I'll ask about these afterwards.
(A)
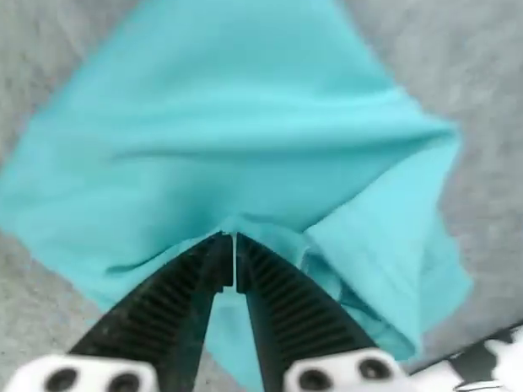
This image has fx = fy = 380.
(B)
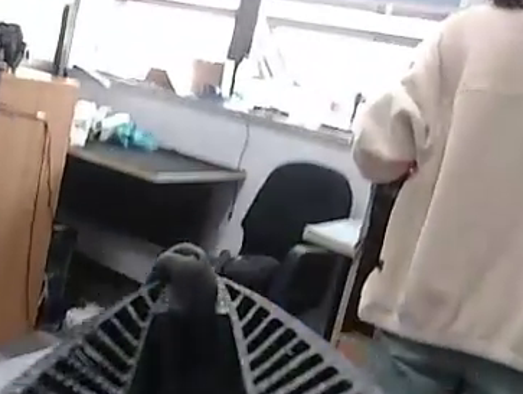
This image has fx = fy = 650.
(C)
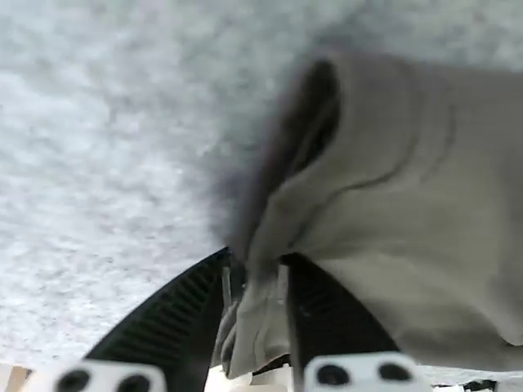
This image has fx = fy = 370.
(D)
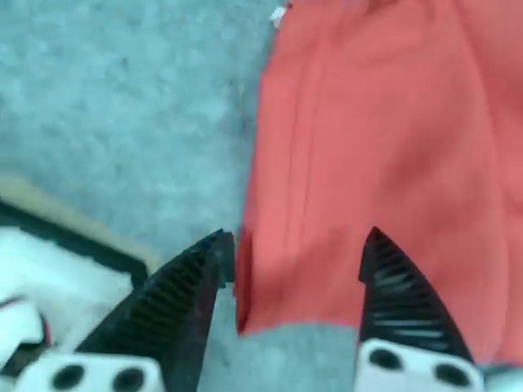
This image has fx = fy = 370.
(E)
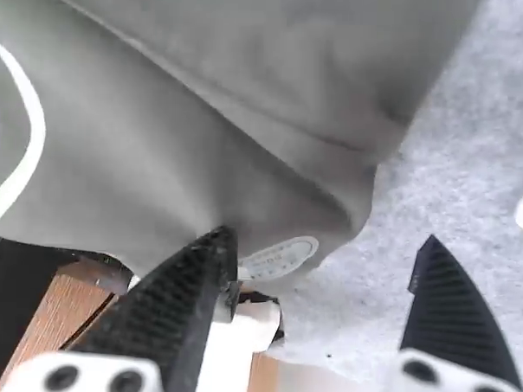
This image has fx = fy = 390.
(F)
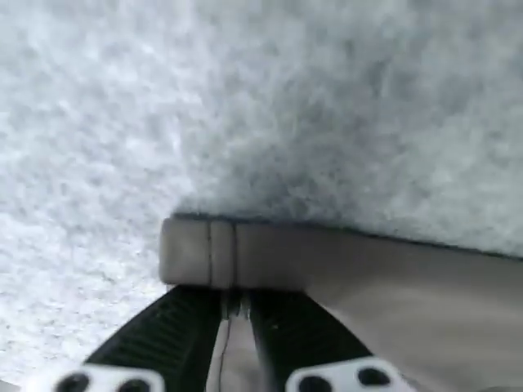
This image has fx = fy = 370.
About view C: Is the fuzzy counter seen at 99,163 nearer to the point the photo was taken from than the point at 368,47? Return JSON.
{"answer": false}

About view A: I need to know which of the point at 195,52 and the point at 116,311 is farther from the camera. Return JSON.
{"answer": "point at 195,52"}

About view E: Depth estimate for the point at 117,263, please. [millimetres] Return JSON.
{"answer_mm": 249}

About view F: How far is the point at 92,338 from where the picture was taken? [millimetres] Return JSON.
{"answer_mm": 166}

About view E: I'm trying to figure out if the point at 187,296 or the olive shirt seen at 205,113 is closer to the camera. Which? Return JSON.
{"answer": "point at 187,296"}

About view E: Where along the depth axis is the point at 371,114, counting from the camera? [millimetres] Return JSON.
{"answer_mm": 129}

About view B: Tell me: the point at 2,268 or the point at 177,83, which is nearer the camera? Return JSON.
{"answer": "point at 2,268"}

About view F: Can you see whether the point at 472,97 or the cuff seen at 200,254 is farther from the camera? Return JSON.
{"answer": "cuff seen at 200,254"}

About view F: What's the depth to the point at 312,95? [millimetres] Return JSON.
{"answer_mm": 65}

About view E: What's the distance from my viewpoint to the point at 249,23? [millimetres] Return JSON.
{"answer_mm": 111}

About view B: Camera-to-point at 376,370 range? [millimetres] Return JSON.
{"answer_mm": 1088}

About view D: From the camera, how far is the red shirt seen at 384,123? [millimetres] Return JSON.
{"answer_mm": 120}

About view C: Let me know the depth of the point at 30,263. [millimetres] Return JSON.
{"answer_mm": 127}

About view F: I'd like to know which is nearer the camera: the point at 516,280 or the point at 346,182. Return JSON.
{"answer": "point at 346,182"}

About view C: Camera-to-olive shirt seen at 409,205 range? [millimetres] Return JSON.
{"answer_mm": 103}

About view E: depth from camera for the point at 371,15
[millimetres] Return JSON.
{"answer_mm": 105}

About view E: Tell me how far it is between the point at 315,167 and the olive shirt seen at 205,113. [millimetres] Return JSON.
{"answer_mm": 45}

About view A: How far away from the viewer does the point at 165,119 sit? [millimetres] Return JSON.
{"answer_mm": 140}

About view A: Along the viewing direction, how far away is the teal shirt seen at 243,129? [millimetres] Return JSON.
{"answer_mm": 140}

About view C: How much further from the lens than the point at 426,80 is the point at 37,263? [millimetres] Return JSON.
{"answer_mm": 51}

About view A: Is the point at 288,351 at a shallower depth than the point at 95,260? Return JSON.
{"answer": true}

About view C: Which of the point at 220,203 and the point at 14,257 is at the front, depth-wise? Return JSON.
{"answer": "point at 220,203"}

